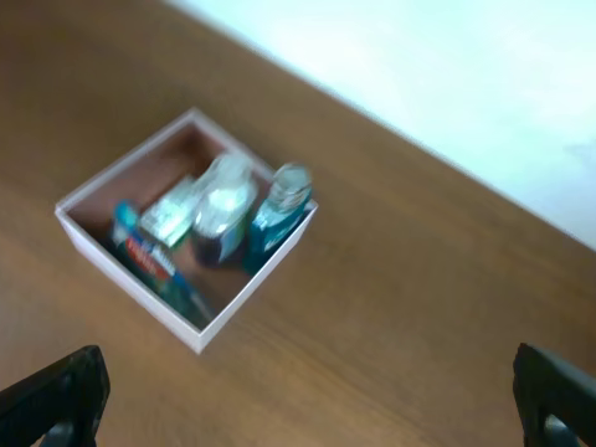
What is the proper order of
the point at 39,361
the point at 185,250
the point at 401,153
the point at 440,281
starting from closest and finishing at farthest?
1. the point at 39,361
2. the point at 185,250
3. the point at 440,281
4. the point at 401,153

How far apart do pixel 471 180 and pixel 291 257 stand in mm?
357

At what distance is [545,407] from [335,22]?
2.057 feet

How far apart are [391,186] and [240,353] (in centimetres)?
34.2

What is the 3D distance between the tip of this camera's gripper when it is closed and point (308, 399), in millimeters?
396

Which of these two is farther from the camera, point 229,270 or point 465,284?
point 465,284

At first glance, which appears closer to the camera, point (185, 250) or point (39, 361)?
point (39, 361)

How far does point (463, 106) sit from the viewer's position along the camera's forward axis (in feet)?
1.996

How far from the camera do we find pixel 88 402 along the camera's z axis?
3.47 inches

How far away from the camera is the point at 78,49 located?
24.19 inches

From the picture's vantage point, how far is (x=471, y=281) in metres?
0.583

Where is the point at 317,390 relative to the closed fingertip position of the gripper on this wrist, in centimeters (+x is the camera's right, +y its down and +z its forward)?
(2.2, 15.7, 36.7)

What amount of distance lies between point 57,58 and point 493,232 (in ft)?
2.360

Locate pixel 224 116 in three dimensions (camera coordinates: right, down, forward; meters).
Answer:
(-0.113, -0.165, 0.619)

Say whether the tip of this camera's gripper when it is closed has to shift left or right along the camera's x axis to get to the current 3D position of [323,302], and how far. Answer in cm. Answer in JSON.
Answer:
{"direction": "right", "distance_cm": 3.2}

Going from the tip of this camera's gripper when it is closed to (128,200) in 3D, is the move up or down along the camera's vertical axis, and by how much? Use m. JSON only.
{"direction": "up", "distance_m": 0.063}

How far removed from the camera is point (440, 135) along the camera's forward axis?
0.664 m

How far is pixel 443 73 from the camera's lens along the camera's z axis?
587 mm

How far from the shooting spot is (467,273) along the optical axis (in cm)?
58.8

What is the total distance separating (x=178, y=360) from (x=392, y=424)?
0.256 metres

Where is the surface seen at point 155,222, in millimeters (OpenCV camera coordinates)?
(-169, -1, 481)

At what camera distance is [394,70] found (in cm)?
61.8

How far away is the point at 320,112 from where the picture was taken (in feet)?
2.204

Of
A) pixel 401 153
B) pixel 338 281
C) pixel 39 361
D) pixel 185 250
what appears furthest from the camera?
pixel 401 153

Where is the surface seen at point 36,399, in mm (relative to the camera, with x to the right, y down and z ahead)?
(-47, 31, 72)

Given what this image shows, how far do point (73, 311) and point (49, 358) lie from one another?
0.052 meters

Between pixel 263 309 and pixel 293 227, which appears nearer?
pixel 293 227
